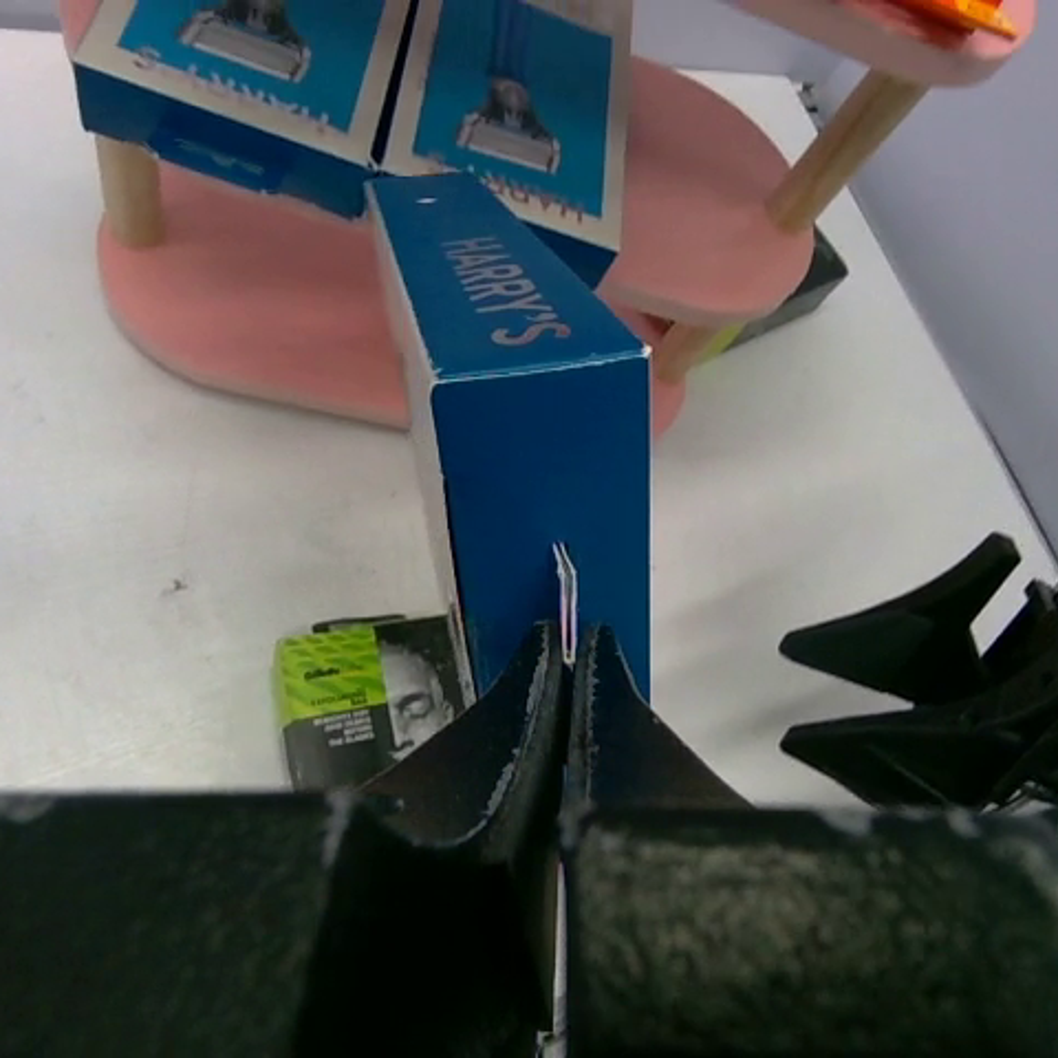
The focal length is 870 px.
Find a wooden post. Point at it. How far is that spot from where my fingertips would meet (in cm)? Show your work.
Where the fingertips would meet: pixel (581, 638), depth ≈ 14.9 cm
Wooden post: pixel (126, 166), depth ≈ 46.3 cm
Forward = object depth − fingertip depth = 46.3 − 14.9 = 31.4 cm
Right of the fingertips ≈ -25.6 cm
Down from the fingertips ≈ -21.8 cm
Straight-line distance = √(forward² + right² + down²) = √(31.4² + (-25.6)² + (-21.8)²) = 46.0 cm
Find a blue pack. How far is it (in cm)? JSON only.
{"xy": [530, 380], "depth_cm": 12.8}
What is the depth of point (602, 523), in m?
0.144
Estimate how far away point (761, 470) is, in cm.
69.1
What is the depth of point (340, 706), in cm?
44.1
